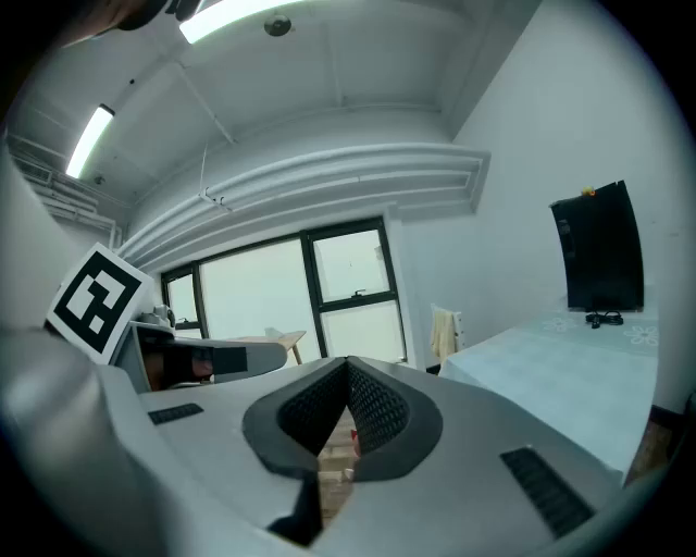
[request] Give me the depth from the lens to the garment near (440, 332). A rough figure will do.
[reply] 3 ft
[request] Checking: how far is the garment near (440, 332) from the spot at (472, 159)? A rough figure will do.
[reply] 6 ft
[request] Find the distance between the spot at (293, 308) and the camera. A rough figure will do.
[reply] 6 ft
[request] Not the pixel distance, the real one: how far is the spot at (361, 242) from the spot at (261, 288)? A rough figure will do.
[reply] 4 ft
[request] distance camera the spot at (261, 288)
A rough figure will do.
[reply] 6 ft
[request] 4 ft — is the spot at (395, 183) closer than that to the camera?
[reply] nope
